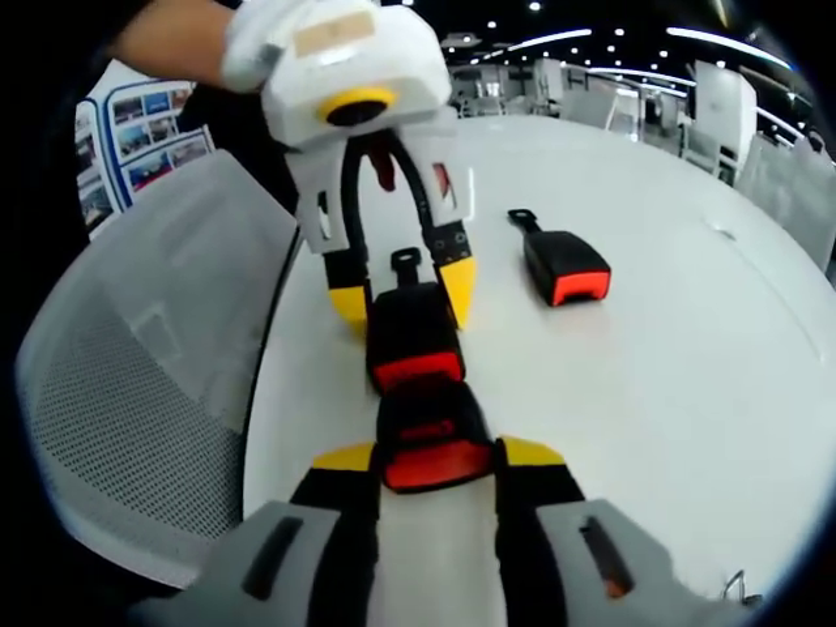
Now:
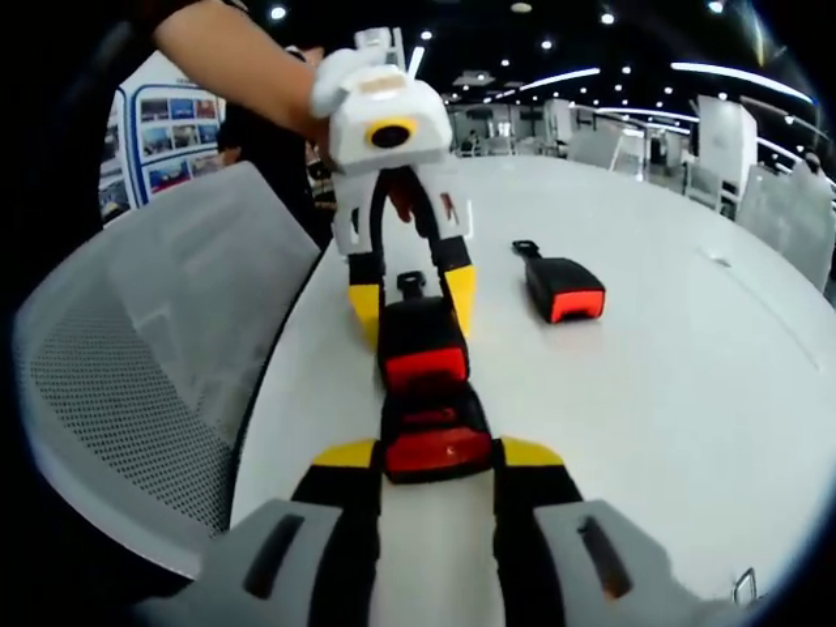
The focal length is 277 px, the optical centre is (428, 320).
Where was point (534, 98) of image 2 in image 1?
[523, 58]
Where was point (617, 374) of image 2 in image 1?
[622, 363]
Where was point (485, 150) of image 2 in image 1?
[474, 111]
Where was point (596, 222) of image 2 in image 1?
[595, 187]
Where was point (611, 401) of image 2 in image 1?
[616, 395]
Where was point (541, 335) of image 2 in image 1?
[542, 318]
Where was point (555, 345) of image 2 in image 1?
[557, 329]
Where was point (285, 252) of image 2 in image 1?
[268, 235]
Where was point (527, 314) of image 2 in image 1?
[526, 293]
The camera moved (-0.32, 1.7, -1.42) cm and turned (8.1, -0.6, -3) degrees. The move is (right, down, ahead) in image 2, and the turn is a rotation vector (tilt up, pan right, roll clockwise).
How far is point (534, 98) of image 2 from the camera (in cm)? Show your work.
In image 1: (523, 58)
Lens distortion: too large to triangulate
Estimated depth ≈ 437.7 cm
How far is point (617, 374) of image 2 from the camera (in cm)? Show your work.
In image 1: (622, 363)
Lens distortion: too large to triangulate
Estimated depth ≈ 14.5 cm
